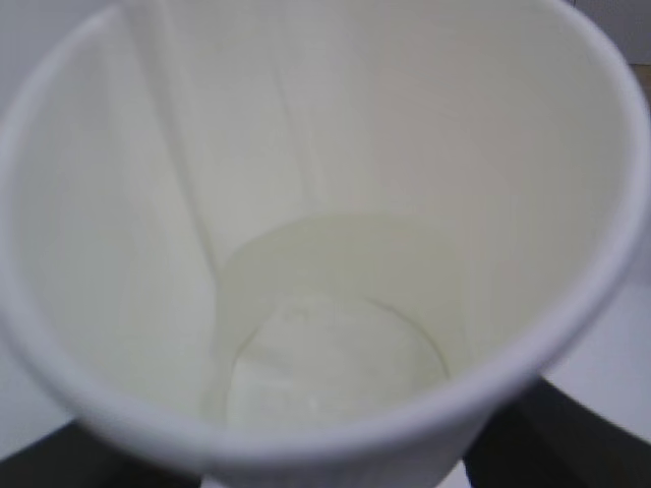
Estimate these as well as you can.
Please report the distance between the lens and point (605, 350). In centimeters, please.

Along the camera's viewing axis, point (605, 350) is 28.3 cm out.

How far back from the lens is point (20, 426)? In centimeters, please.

Point (20, 426) appears at a camera distance of 28.8 cm.

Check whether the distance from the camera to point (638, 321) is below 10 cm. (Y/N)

N

